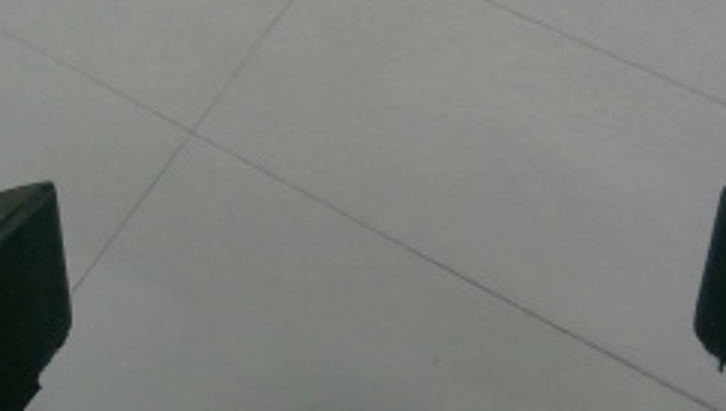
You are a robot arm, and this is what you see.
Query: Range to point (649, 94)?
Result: Close to 21 centimeters.
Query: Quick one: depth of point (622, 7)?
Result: 23 centimeters.
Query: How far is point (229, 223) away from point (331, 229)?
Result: 3 centimeters
